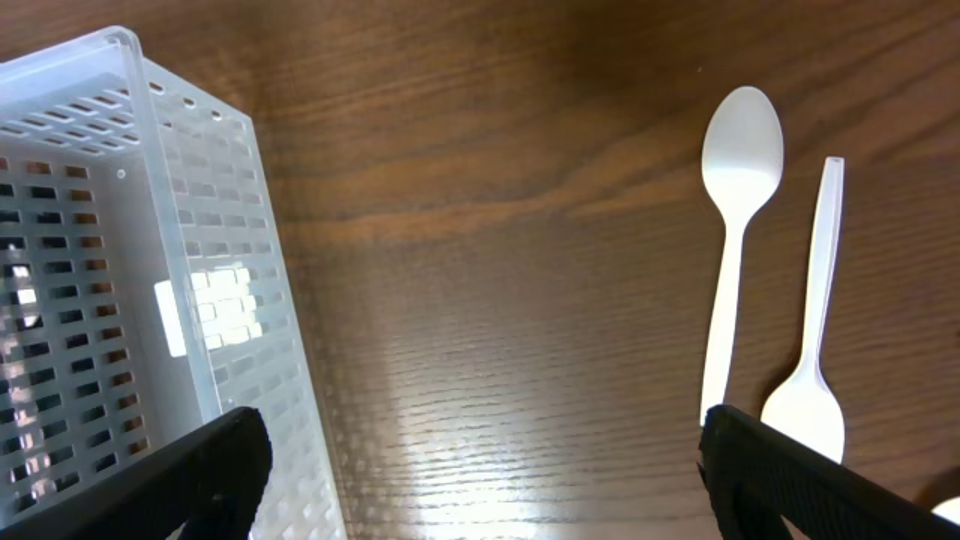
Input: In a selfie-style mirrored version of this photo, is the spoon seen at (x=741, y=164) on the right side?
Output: no
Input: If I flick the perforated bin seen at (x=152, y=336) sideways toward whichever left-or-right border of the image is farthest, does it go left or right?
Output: right
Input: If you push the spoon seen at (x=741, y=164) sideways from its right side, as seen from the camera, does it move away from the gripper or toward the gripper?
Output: toward the gripper
